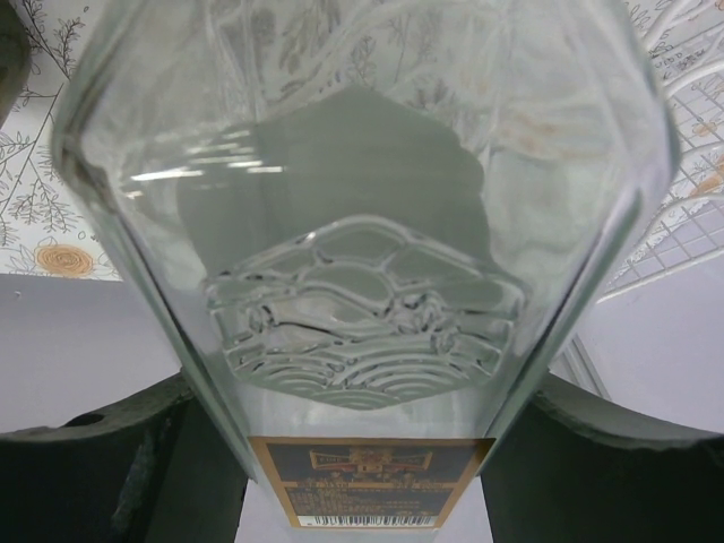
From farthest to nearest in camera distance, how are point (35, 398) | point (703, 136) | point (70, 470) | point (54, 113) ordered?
1. point (703, 136)
2. point (35, 398)
3. point (54, 113)
4. point (70, 470)

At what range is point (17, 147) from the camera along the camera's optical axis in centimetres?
27.4

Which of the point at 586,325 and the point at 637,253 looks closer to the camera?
the point at 637,253

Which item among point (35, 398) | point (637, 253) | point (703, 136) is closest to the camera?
point (35, 398)

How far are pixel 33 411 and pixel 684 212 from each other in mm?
630

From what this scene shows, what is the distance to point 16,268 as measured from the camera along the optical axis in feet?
1.169

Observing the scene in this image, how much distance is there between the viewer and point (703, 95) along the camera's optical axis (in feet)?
1.113

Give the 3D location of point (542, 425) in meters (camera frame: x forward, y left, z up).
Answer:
(0.075, -0.030, -0.025)

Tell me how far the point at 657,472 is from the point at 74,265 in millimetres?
418

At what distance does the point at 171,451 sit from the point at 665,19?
1.202ft

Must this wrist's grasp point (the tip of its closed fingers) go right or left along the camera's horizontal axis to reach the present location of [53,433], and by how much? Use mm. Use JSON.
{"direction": "left", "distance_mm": 36}

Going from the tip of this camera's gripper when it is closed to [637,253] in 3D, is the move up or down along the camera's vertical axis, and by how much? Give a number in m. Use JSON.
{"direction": "up", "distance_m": 0.045}

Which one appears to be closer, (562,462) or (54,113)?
(562,462)

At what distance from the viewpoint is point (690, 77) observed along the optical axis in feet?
1.063

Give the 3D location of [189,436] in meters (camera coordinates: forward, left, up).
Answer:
(0.079, 0.032, -0.029)

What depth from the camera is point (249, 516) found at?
35.1 centimetres

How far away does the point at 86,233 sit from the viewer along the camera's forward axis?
339 millimetres

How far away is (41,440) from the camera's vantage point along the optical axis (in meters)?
0.044

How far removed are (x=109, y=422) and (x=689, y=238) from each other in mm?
557

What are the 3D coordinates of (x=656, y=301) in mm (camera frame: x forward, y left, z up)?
(494, -326, -28)

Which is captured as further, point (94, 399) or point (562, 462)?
point (94, 399)

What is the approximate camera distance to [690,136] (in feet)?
1.219

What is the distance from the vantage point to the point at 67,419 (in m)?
0.348

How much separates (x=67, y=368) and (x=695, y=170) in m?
0.587

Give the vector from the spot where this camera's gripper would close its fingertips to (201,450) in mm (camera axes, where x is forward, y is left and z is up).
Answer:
(-64, 30, -14)

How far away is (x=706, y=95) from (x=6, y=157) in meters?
0.500

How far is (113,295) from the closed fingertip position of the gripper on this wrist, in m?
0.349
